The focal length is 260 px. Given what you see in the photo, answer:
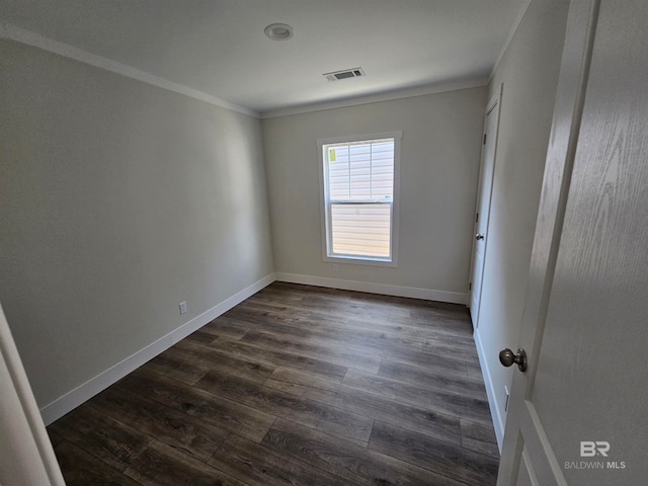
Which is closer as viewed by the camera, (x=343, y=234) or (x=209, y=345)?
(x=209, y=345)

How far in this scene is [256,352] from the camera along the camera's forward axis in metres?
2.37

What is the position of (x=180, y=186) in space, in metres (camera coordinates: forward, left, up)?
(2.51, 1.40, 0.55)

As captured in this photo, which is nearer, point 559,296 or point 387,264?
point 559,296

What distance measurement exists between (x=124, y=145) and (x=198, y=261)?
124 centimetres

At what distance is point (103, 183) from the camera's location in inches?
75.6

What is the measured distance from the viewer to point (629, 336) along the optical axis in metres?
0.41

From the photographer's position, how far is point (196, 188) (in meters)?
2.68

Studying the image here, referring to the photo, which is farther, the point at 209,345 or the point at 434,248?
the point at 434,248

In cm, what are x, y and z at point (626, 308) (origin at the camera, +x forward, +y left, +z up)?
(42, -49, -11)

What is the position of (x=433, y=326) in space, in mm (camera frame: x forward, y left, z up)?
(2652, -1133, -861)

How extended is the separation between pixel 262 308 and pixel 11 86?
8.68 feet

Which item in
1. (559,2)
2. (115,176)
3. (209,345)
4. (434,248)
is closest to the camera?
(559,2)

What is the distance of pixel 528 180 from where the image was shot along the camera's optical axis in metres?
1.31

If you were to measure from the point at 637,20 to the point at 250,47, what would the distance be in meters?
2.01

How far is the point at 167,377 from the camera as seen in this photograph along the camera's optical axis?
6.89 feet

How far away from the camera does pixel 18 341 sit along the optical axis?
155cm

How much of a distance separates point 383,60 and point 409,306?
8.24 feet

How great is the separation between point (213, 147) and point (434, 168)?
247 centimetres

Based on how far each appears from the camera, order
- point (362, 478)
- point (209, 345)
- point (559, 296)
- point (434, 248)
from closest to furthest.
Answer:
point (559, 296) < point (362, 478) < point (209, 345) < point (434, 248)

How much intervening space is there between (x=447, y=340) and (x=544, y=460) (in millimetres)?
1965

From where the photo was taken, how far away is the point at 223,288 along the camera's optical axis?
10.2 feet

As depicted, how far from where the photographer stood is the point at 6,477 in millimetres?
369
